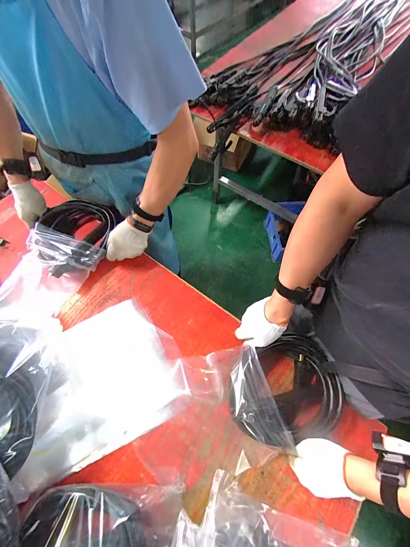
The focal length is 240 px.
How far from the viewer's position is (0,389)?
446 millimetres

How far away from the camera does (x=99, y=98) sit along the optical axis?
17.18 inches

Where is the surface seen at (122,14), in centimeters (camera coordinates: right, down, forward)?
(-10.7, -33.5, 31.2)

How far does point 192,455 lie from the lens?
1.676ft

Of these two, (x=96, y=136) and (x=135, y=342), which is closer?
(x=96, y=136)

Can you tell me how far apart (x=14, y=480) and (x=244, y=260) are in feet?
4.567

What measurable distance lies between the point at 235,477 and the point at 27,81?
83.6 cm

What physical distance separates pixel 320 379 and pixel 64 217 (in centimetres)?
80.4

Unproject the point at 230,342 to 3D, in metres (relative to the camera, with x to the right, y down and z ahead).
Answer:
(0.063, 0.172, 0.598)

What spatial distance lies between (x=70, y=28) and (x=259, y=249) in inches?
56.20

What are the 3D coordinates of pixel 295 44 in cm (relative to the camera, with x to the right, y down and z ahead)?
(57.7, -146.2, 153.9)

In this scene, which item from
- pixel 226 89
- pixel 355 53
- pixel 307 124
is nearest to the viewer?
pixel 307 124

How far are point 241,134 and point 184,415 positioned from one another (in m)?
0.982

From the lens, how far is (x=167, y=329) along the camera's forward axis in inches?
24.16

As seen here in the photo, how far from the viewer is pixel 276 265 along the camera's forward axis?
156.9 cm

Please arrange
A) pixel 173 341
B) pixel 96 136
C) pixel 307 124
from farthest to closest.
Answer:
pixel 307 124
pixel 173 341
pixel 96 136

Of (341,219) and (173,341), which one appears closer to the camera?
(341,219)

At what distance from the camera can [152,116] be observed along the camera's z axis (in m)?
0.435

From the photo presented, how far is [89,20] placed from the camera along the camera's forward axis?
1.047ft

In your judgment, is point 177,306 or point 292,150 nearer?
point 177,306

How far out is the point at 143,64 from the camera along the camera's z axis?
363 mm

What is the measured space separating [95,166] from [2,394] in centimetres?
50.8

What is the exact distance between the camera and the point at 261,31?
1.462 meters
